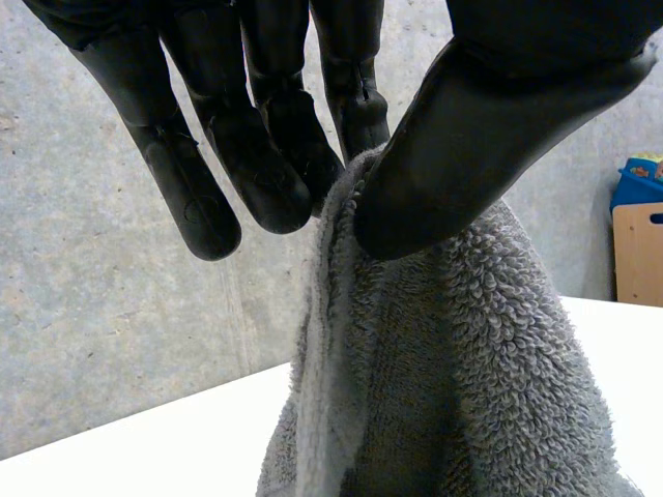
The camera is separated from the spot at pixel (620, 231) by 123.1 cm.
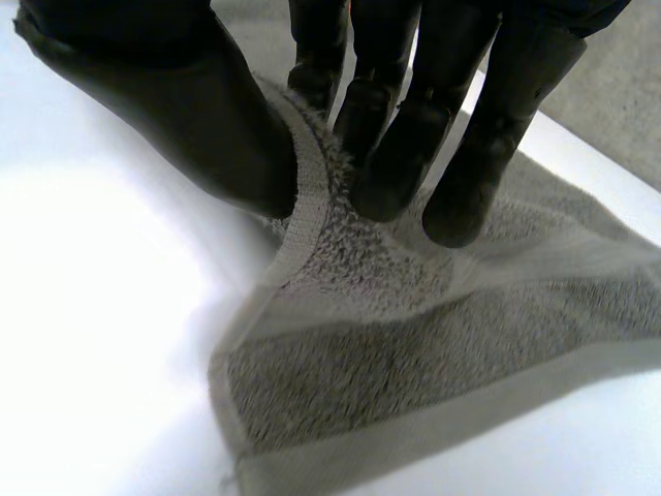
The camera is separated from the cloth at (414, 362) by 19.0 cm.
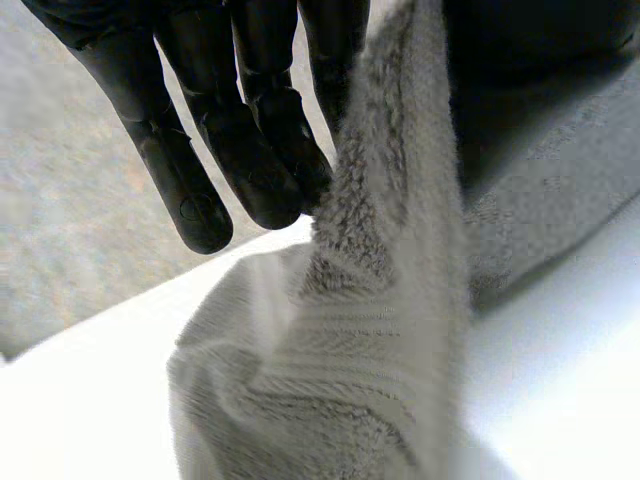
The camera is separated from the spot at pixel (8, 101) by 48.5 cm.
